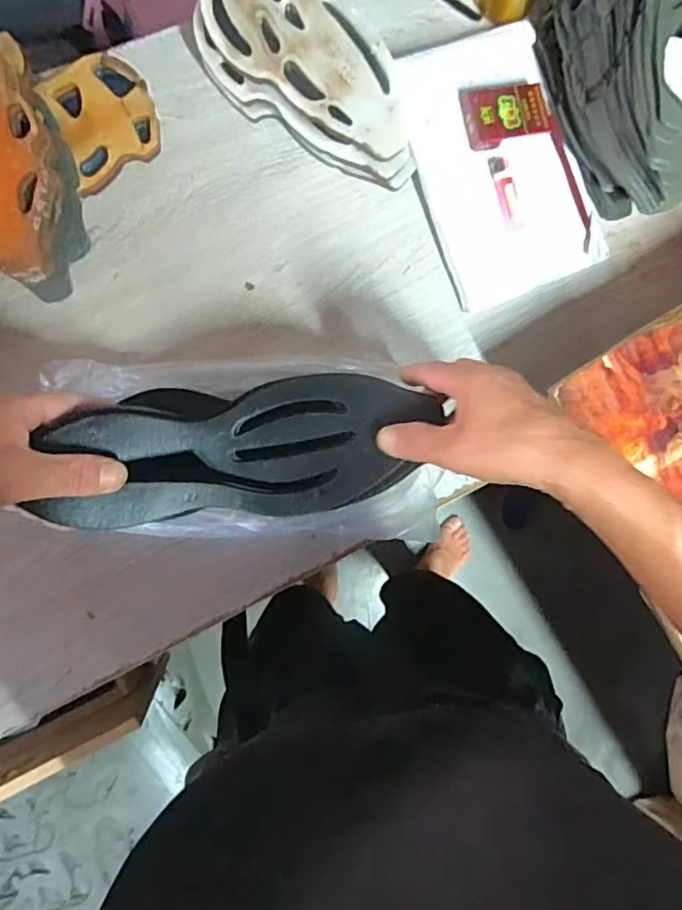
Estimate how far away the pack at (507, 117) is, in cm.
63.1
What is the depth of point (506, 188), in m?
0.64
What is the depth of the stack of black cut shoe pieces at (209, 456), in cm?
42.3
